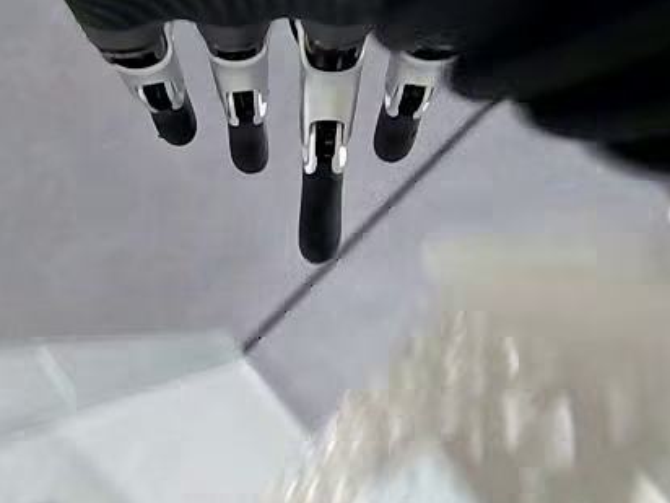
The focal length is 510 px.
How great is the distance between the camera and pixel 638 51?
80mm

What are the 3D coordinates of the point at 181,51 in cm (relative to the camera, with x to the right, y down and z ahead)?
(-14.8, -19.2, 47.4)

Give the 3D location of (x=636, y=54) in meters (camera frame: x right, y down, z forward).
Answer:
(0.046, -0.030, 0.081)

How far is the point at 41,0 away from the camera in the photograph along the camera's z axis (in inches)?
18.77

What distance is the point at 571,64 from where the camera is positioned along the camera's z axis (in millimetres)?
76

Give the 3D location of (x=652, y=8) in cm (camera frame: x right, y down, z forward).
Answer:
(4.3, -3.3, 7.2)

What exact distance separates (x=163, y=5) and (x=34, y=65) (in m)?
0.477

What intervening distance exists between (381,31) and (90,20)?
5.8 centimetres

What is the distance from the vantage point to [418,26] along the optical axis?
7.6 centimetres

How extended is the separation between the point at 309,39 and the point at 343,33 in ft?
0.054

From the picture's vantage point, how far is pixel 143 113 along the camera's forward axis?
1.512 ft

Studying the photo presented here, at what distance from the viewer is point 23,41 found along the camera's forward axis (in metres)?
0.470

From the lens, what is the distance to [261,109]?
178 millimetres

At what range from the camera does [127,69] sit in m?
0.138

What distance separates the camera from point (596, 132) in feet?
0.326
